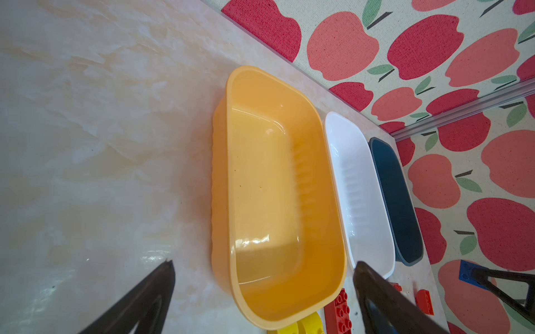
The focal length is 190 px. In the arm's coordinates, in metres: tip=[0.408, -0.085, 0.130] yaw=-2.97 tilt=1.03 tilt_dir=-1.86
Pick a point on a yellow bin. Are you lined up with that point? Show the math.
Yellow bin: pixel (279, 252)
Where the gripper would land if lowered vertically: (188, 262)
Offset right in the image ≈ 0.115 m
Offset up in the image ≈ 0.007 m
Image right, in the arm's axes = (cos(yaw), sin(yaw)) = (cos(-2.97), sin(-2.97)) = (-0.985, -0.171)
Image up, in the arm's axes = (-sin(yaw), cos(yaw)) = (0.171, -0.985)
Move = offset right · image right + offset up · image up = 0.115 · (-0.985, -0.171) + 0.007 · (0.171, -0.985) = (-0.112, -0.027) m
New position = tip + move = (0.408, -0.085) + (-0.112, -0.027) = (0.296, -0.112) m
Length of the move = √((-0.112)² + (-0.027)²) = 0.115 m
Lined up (within 0.02 m)? 0.115 ≥ 0.02, so no
